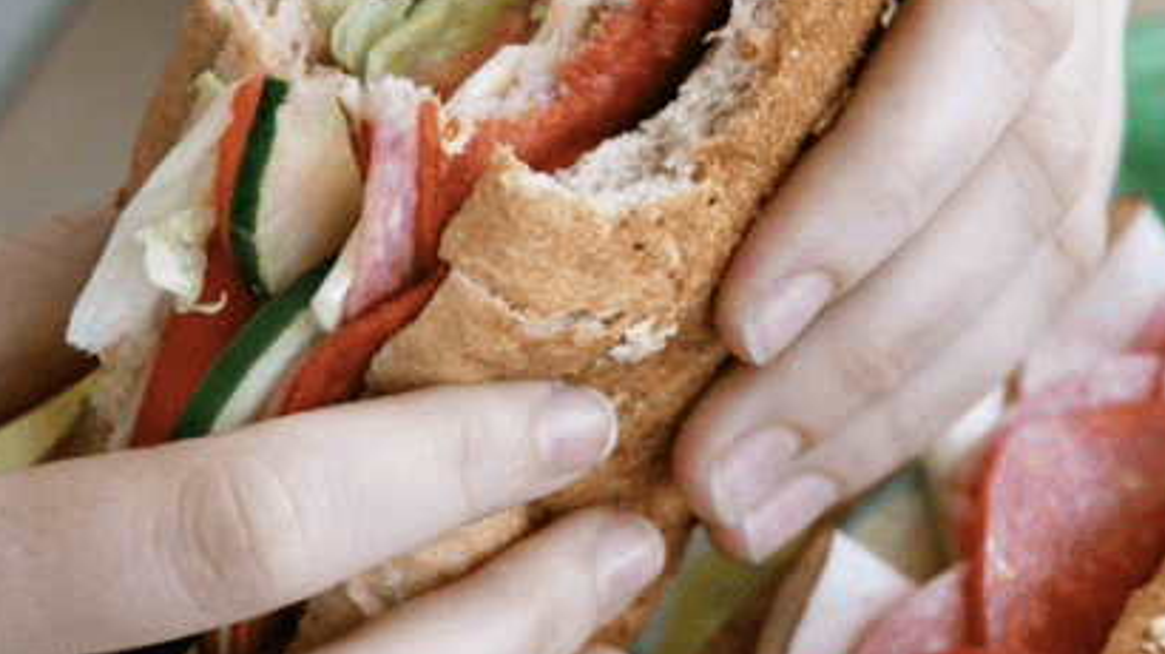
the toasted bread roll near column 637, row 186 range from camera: 288 mm
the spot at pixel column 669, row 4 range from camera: 290 mm
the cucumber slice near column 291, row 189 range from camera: 280 mm
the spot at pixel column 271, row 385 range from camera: 287 mm
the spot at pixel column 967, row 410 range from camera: 345 mm
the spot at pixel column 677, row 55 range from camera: 298 mm
